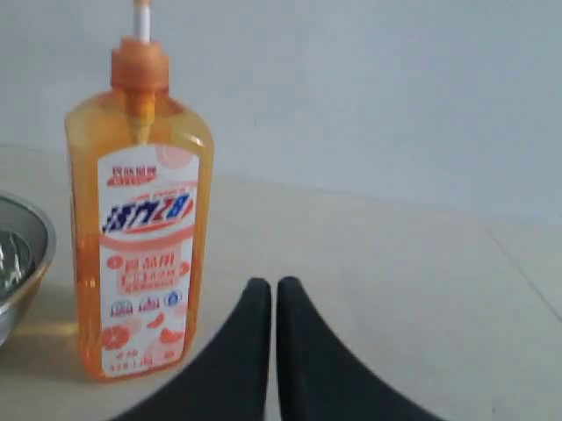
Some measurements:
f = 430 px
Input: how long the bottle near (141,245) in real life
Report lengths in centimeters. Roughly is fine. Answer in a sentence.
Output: That's around 25 centimeters.
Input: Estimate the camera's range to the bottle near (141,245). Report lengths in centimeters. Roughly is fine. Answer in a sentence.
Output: The bottle near (141,245) sits about 30 centimeters away.
